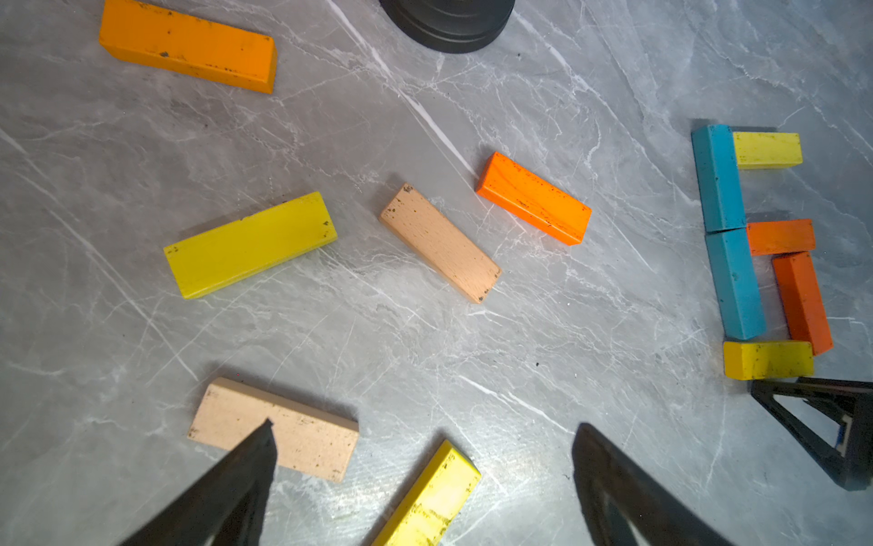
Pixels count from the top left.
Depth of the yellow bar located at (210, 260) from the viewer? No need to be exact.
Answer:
Roughly 17 cm.
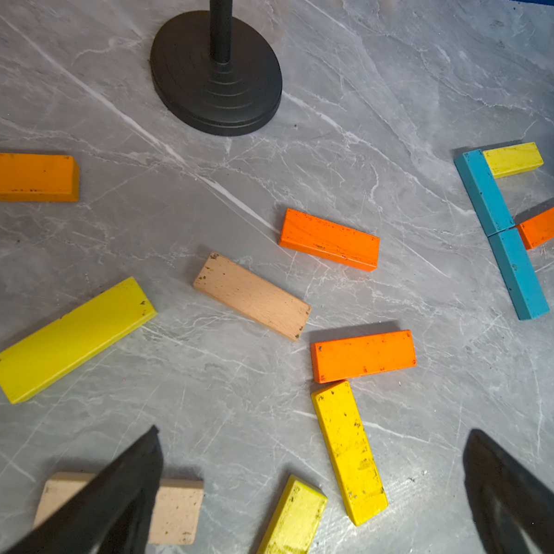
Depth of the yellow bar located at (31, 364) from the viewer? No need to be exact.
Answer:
Roughly 19 cm.
